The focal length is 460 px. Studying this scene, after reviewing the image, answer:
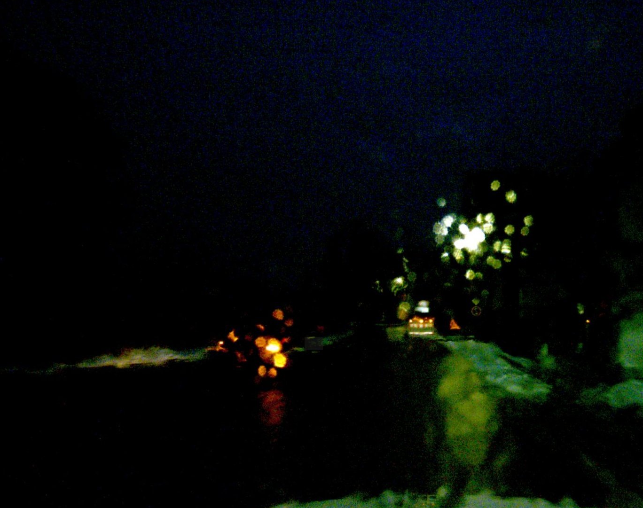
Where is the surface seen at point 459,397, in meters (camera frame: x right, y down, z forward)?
(2.66, 2.73, 8.34)

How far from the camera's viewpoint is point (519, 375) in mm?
10418

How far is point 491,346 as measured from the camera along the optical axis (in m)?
21.0

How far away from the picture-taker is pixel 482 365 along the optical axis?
1366 cm

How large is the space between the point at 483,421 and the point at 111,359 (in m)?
22.5

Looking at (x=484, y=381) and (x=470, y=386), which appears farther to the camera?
(x=484, y=381)

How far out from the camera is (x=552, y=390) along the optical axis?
28.3ft

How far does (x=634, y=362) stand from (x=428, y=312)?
29030 mm

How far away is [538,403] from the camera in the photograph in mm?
7375

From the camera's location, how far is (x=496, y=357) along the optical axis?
50.9 feet

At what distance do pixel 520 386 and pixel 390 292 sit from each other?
29.3 meters

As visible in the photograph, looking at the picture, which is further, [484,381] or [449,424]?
[484,381]

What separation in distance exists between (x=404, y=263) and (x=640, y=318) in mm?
29276

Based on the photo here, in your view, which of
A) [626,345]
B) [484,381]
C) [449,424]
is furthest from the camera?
[484,381]

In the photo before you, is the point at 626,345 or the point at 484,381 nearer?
the point at 626,345

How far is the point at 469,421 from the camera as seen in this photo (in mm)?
6424

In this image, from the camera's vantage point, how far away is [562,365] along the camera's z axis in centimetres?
1349

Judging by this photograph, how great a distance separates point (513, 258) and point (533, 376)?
22813 mm

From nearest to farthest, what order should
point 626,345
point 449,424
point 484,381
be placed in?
point 449,424 < point 626,345 < point 484,381

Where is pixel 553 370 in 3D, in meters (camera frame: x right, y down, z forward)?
(6.78, 3.28, 12.11)

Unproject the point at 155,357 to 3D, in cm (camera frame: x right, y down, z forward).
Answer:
(-801, 514, 2437)

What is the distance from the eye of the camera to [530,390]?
28.2 ft

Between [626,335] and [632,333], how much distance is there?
0.55 ft
